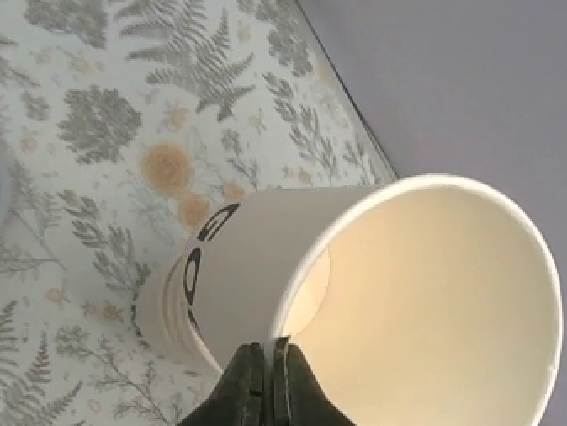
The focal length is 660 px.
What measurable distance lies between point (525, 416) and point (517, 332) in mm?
23

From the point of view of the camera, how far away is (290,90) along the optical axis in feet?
1.914

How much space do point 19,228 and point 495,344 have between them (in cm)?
36.1

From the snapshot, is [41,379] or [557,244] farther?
[557,244]

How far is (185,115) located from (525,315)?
393 millimetres

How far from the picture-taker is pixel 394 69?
0.579 m

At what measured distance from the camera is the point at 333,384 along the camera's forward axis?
0.225m

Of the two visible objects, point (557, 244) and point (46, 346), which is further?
point (557, 244)

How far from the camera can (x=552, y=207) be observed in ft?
1.733

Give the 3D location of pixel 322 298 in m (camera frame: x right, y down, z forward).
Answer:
(0.015, 0.033, 0.249)

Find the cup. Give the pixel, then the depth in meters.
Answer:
(428, 317), 0.210 meters

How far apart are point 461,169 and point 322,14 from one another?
185 millimetres

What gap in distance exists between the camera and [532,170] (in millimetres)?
527

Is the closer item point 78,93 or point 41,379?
point 41,379

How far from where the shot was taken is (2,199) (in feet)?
1.406

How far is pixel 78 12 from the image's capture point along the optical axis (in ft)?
1.649

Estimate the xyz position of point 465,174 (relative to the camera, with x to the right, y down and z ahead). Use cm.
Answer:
(15.6, -3.2, 57.6)

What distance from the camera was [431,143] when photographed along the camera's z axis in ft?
1.930
